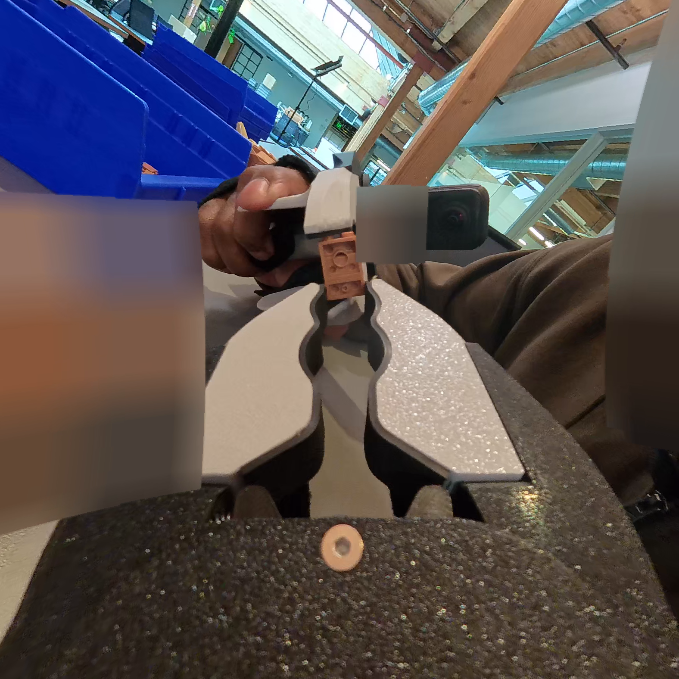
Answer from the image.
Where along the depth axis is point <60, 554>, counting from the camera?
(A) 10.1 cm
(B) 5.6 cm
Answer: (B) 5.6 cm
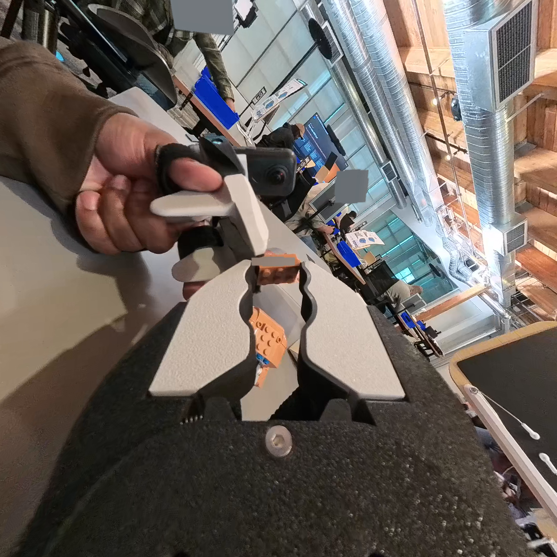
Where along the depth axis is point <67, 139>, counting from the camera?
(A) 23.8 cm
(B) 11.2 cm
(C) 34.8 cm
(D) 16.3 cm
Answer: (D) 16.3 cm
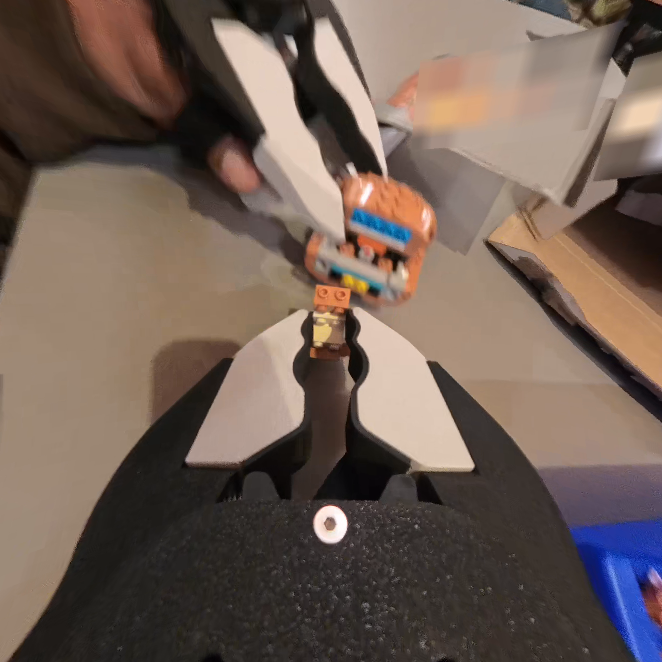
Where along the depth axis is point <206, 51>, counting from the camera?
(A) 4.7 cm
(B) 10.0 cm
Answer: (B) 10.0 cm
